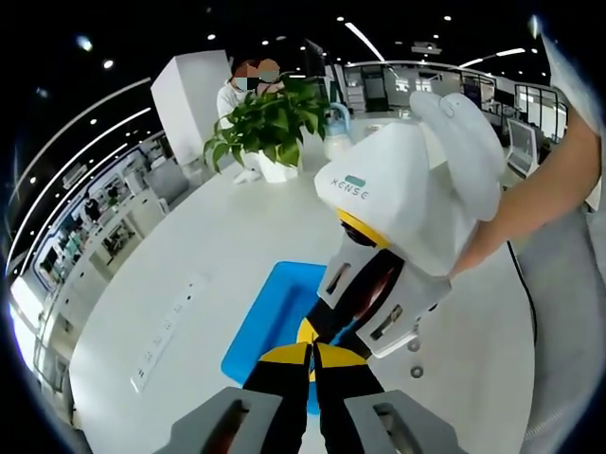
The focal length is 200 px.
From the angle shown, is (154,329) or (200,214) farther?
(200,214)

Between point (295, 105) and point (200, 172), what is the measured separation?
1.93 meters

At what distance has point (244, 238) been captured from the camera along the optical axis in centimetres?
43.5

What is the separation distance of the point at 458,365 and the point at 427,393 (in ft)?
0.17

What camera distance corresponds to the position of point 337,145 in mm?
604

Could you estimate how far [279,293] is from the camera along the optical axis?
27.3 centimetres

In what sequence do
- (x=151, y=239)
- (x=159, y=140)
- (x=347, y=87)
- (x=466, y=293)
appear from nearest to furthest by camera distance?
(x=466, y=293) < (x=151, y=239) < (x=159, y=140) < (x=347, y=87)

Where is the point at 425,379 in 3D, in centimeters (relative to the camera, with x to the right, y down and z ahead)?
(12.8, 15.6, 15.9)

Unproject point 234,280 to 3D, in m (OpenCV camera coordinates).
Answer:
(-0.146, 0.071, 0.347)

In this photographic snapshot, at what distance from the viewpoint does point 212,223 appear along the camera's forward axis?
0.54m

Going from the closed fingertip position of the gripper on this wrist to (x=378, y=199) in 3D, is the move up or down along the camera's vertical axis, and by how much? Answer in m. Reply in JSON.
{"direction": "up", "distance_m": 0.074}

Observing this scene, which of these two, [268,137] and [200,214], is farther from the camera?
[200,214]

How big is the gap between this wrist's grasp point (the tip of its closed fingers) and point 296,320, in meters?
0.15

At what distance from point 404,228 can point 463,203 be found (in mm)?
31

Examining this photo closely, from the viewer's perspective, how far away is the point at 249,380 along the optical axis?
0.200 feet

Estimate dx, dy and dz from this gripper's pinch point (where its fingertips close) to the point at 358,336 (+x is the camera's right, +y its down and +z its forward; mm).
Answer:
(28, 6, 9)

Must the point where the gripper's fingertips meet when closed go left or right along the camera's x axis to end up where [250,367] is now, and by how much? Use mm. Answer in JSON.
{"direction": "left", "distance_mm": 82}

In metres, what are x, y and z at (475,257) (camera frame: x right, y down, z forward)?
(0.116, 0.011, 0.107)

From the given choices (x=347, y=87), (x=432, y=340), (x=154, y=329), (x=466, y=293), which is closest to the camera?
(x=432, y=340)

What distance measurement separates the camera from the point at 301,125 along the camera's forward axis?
19.06 inches

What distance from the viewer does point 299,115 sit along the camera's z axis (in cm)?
45.3

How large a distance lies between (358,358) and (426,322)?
182mm

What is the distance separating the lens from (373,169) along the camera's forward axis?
0.228ft

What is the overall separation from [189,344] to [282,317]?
178 mm

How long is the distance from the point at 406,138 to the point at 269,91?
0.56 metres

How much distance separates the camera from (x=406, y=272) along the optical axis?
4.55 inches

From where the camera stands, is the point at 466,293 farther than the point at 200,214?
No
